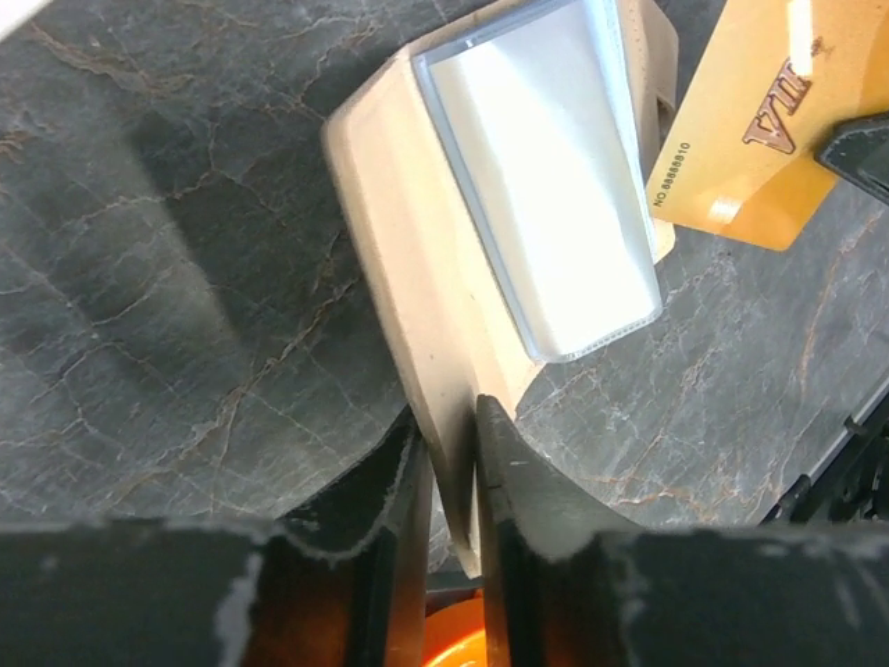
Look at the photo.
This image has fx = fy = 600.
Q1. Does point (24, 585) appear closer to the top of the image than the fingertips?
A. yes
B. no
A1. B

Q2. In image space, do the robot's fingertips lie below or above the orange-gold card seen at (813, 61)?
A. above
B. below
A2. B

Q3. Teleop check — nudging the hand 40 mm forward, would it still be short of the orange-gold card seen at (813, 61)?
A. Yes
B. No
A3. A

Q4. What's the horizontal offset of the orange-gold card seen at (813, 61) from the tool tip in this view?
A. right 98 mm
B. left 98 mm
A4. A

